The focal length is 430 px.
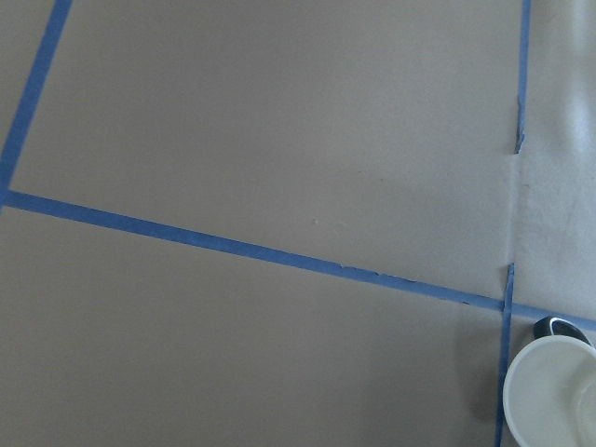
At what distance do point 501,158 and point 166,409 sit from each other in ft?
1.204

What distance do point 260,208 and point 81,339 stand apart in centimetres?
14.3

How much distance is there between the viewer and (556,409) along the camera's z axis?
0.385 m

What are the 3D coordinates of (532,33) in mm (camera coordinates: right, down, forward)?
(258, -212, 476)

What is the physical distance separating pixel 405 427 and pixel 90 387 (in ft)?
0.744

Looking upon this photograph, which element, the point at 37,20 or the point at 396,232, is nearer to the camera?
the point at 37,20

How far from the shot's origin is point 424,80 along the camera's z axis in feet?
1.314

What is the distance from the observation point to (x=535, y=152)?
444 millimetres

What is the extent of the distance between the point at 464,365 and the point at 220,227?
0.769 feet

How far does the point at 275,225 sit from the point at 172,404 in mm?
137

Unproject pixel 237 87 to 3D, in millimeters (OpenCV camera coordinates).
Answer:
(-46, -105, 326)

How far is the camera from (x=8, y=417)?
237 millimetres

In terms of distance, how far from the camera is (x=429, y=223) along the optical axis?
374 millimetres

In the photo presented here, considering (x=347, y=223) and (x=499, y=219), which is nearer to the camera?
(x=347, y=223)

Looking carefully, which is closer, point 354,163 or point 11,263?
point 11,263

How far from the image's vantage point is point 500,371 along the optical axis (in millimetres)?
379

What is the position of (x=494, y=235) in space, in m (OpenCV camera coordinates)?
(0.182, 0.008, 0.402)

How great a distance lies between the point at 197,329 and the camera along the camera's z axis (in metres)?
0.286

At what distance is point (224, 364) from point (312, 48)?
25.6cm

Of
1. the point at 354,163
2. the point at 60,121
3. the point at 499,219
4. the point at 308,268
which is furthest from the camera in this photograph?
the point at 499,219

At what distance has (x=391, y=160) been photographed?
0.370 m

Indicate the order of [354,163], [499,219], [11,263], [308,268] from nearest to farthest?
[11,263] → [308,268] → [354,163] → [499,219]

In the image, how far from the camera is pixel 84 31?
28.9 cm
